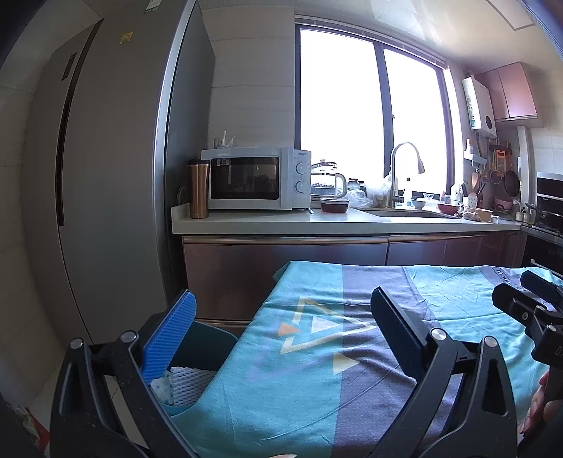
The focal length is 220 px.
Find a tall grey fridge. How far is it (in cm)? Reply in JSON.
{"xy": [120, 113], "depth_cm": 46.1}
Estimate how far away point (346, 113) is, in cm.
127.4
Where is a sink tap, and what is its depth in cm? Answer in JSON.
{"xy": [390, 202], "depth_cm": 120.6}
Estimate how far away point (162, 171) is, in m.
0.58
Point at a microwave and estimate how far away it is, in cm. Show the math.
Location: (260, 177)
Edges: (256, 147), (256, 209)
Size in pixels = 209 - 147 = 62 px
Physical size ≈ 24.3 cm
Depth = focal length · physical size / size in pixels = 220 · 24.3 / 62 = 86.2 cm
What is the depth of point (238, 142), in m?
1.13
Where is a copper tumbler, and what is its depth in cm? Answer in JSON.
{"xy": [198, 167], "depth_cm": 66.3}
